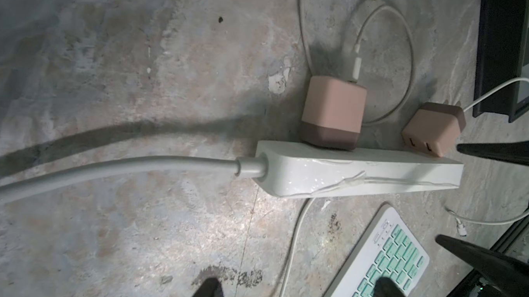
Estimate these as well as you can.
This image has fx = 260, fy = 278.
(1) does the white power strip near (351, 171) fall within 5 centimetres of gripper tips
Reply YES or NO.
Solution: NO.
